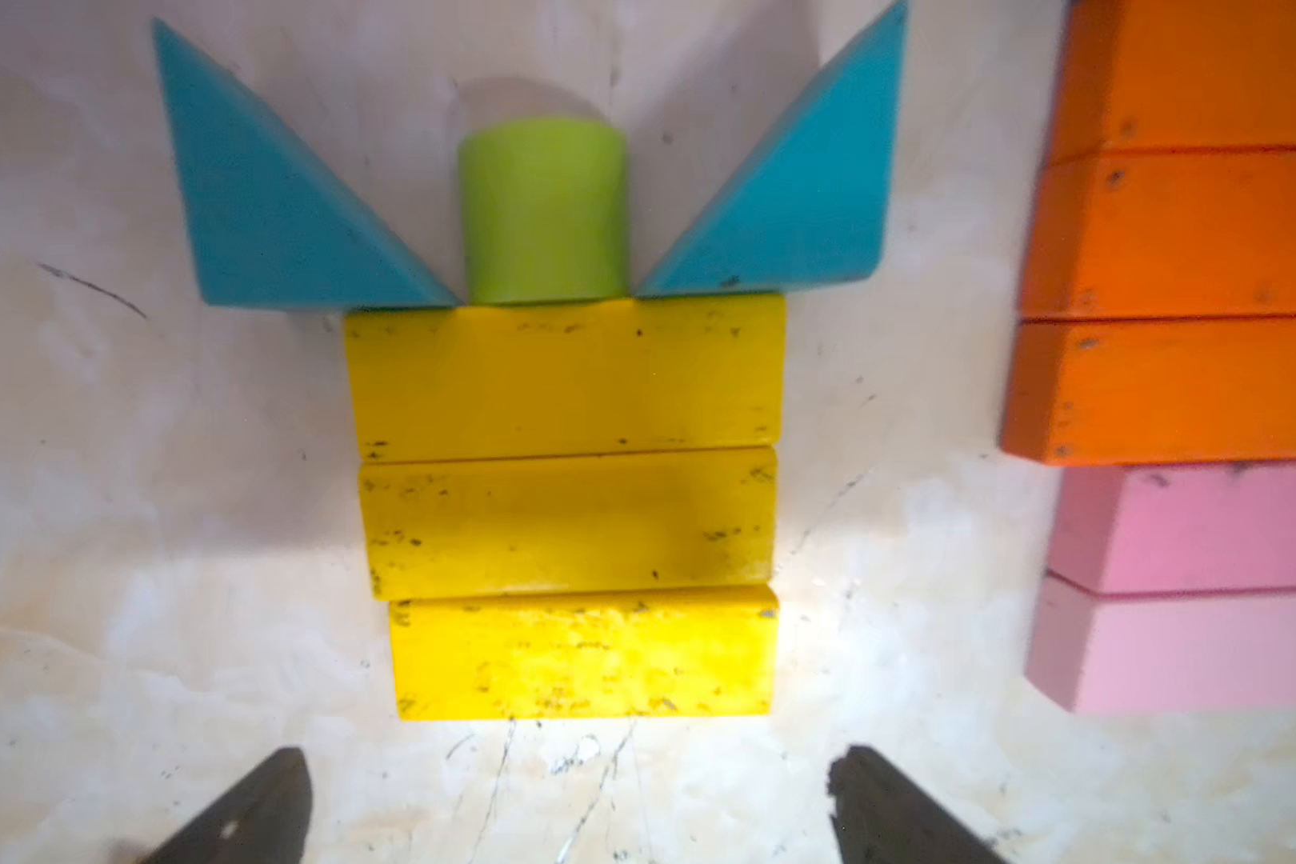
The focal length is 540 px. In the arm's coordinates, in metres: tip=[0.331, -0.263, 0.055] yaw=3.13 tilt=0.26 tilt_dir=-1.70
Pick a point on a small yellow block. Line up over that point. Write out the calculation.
Small yellow block: at (654, 651)
Going straight down, the gripper lands at: (565, 671)
Gap right in the picture ≈ 0.021 m
Gap up in the picture ≈ 0.004 m
Picture right, in the arm's axes = (cos(yaw), sin(yaw)) = (cos(3.13), sin(3.13)) = (-1.000, 0.012)
Picture up, in the arm's axes = (-sin(yaw), cos(yaw)) = (-0.012, -1.000)
Move = gap right × picture right + gap up × picture up = 0.021 × (-1.000, 0.012) + 0.004 × (-0.012, -1.000) = (-0.021, -0.004) m
Target = tip + move = (0.331, -0.263) + (-0.021, -0.004) = (0.310, -0.267) m
Distance to move = √((-0.021)² + (-0.004)²) = 0.021 m
Lined up before moving (within 0.02 m)? 0.021 ≥ 0.02, so no
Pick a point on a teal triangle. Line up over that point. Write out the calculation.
Teal triangle: at (292, 245)
Going straight down, the gripper lands at: (565, 671)
Gap right in the picture ≈ -0.047 m
Gap up in the picture ≈ 0.085 m
Picture right, in the arm's axes = (cos(yaw), sin(yaw)) = (cos(3.13), sin(3.13)) = (-1.000, 0.012)
Picture up, in the arm's axes = (-sin(yaw), cos(yaw)) = (-0.012, -1.000)
Move = gap right × picture right + gap up × picture up = -0.047 × (-1.000, 0.012) + 0.085 × (-0.012, -1.000) = (0.046, -0.086) m
Target = tip + move = (0.331, -0.263) + (0.046, -0.086) = (0.377, -0.349) m
Distance to move = √(0.046² + (-0.086)²) = 0.098 m
Lined up before moving (within 0.02 m)? 0.098 ≥ 0.02, so no
